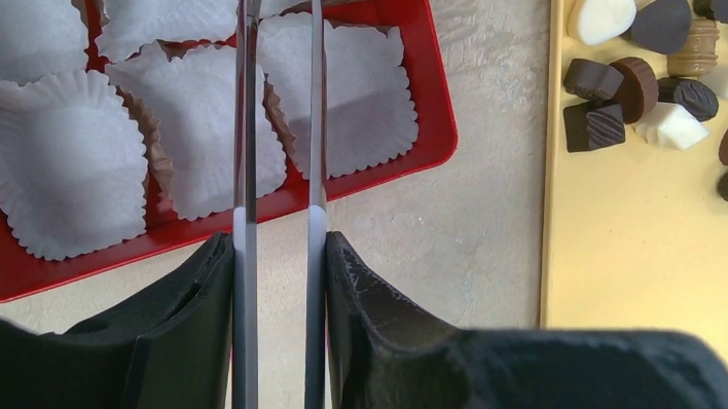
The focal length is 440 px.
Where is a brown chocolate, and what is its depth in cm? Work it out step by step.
Position in the image: (635, 96)
Edge pixels: (633, 57), (637, 121)
Apparent size = √((637 − 633)² + (121 − 57)²) = 64 px
Physical size ≈ 3.4 cm
Distance from the camera = focal length × physical size ÷ apparent size = 440 × 3.4 ÷ 64 = 23.4 cm
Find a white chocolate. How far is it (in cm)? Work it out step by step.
Position in the image: (668, 126)
Edge pixels: (652, 111), (688, 147)
Apparent size = √((688 − 652)² + (147 − 111)²) = 51 px
Physical size ≈ 2.7 cm
Distance from the camera = focal length × physical size ÷ apparent size = 440 × 2.7 ÷ 51 = 23.3 cm
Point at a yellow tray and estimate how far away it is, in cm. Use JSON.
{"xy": [639, 233], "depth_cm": 27.0}
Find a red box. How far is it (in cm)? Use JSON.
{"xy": [5, 274], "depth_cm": 17.9}
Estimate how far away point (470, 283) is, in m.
0.261
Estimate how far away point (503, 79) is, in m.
0.247
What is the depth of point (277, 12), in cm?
21.1
